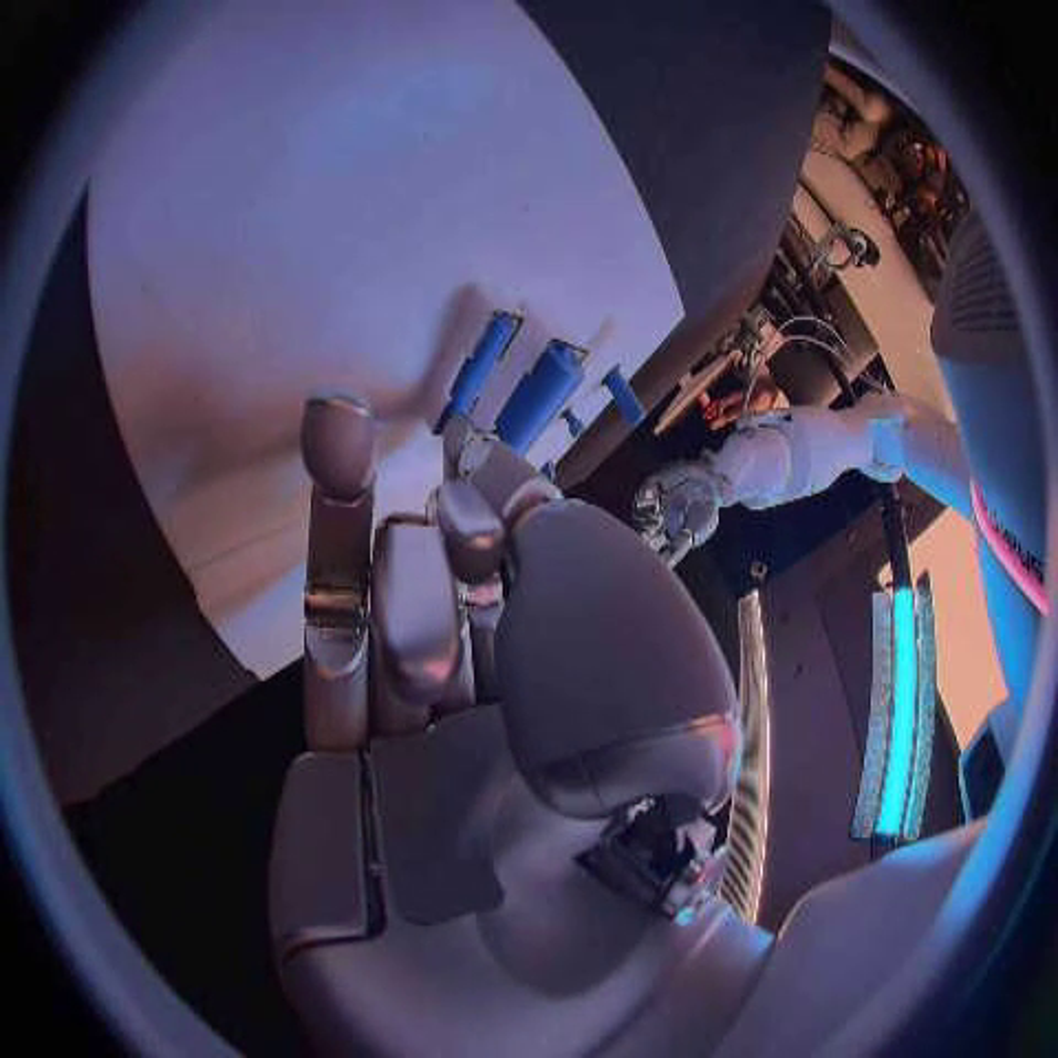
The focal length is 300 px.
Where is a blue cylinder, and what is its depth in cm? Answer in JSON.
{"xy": [556, 375], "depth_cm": 13.5}
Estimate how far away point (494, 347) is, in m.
0.110
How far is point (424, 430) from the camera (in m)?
0.149
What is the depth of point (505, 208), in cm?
7.8
